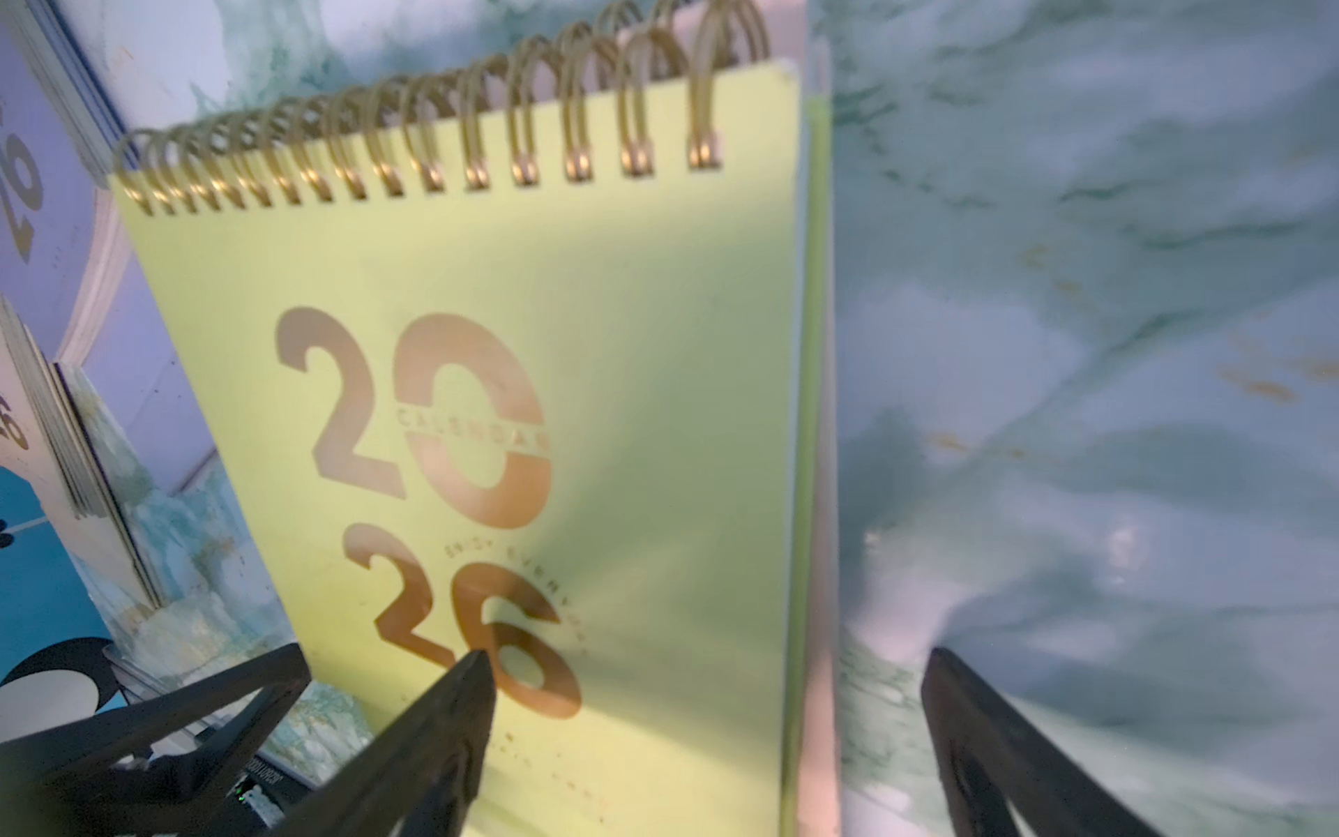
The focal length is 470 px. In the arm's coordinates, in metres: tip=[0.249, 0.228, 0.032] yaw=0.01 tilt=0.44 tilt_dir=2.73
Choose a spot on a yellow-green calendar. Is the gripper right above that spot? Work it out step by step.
Yellow-green calendar: pixel (481, 291)
Where the gripper would land: (735, 603)
Error right in the image ~ -0.029 m
Error up in the image ~ 0.071 m
Image right, in the arm's axes = (cos(yaw), sin(yaw)) = (cos(0.01), sin(0.01)) = (1.000, 0.010)
Image up, in the arm's axes = (-sin(yaw), cos(yaw)) = (-0.010, 1.000)
Move = error right * image right + error up * image up = -0.029 * (1.000, 0.010) + 0.071 * (-0.010, 1.000) = (-0.030, 0.071) m
Goal = tip + move = (0.249, 0.228) + (-0.030, 0.071) = (0.219, 0.299) m
Distance to move = sqrt((-0.030)**2 + 0.071**2) = 0.077 m
Lined up (within 0.02 m)? 0.077 >= 0.02, so no
